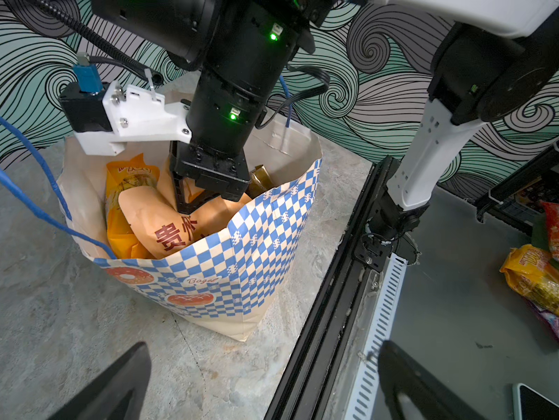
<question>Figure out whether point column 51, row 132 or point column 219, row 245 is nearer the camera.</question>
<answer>point column 219, row 245</answer>
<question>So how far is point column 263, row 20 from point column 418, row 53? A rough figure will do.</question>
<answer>about 63 cm</answer>
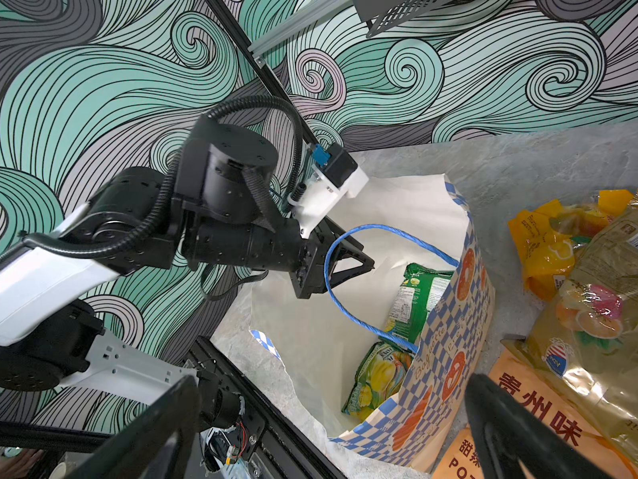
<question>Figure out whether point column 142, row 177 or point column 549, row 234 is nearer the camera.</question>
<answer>point column 142, row 177</answer>
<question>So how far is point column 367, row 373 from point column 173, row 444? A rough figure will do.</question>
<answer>about 41 cm</answer>
